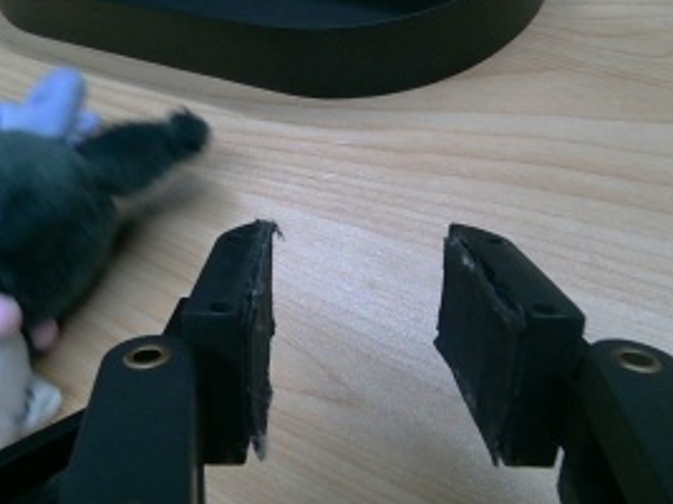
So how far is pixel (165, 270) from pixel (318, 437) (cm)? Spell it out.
seven centimetres
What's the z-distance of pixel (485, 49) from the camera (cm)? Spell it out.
twenty centimetres
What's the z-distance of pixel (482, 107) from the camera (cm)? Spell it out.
nineteen centimetres
